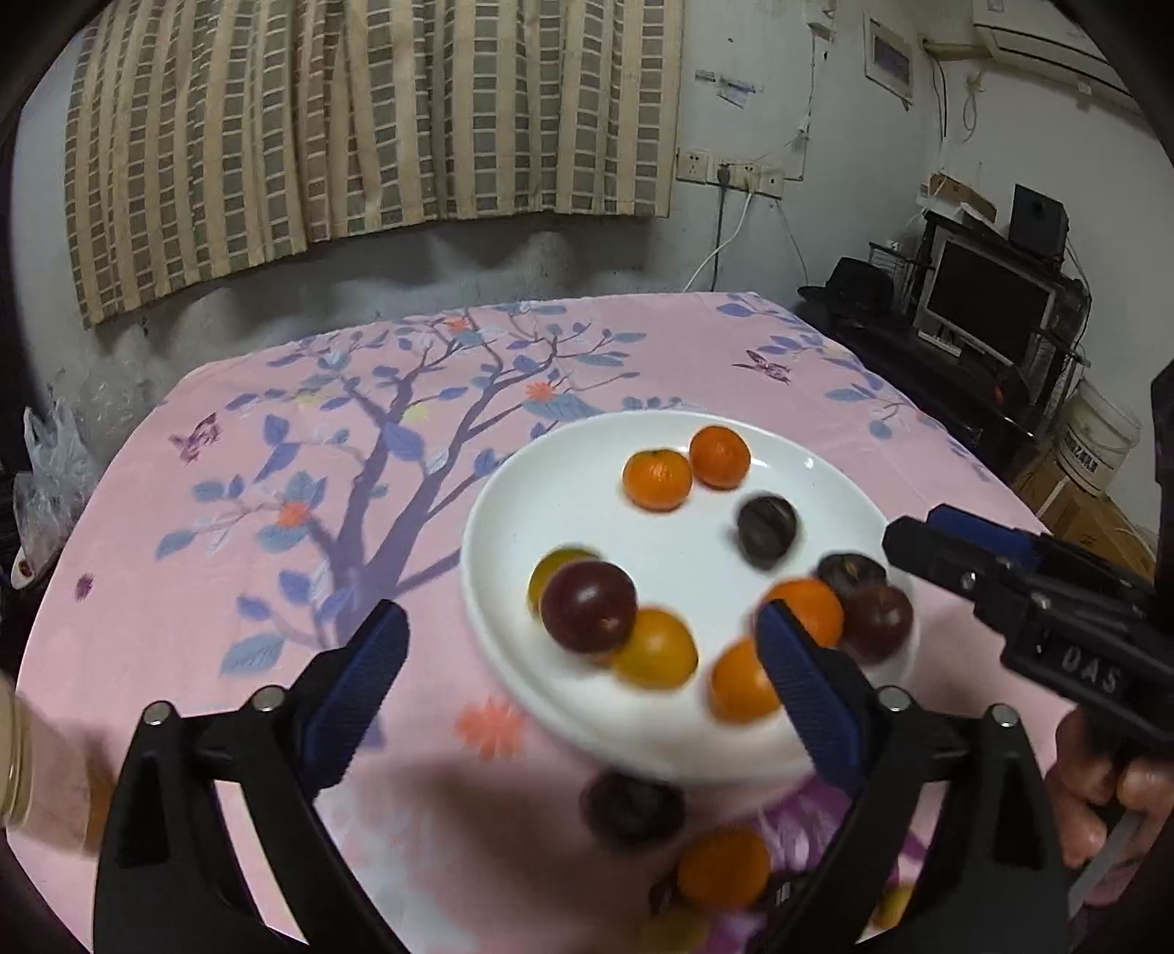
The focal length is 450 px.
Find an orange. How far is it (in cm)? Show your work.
Position in the image: (719, 455)
Edge pixels: (719, 425), (719, 489)
Span in the image = 489 - 425 = 64 px
Real span ~ 4.2 cm
Distance from the camera = focal length * real span / span in the image = 450 * 4.2 / 64 = 29.5 cm
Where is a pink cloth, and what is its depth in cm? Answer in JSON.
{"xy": [303, 481], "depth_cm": 29.1}
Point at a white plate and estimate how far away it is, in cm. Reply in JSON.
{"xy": [556, 494], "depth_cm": 28.1}
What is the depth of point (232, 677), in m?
0.172
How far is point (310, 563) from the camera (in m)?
0.238
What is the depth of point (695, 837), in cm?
13.9
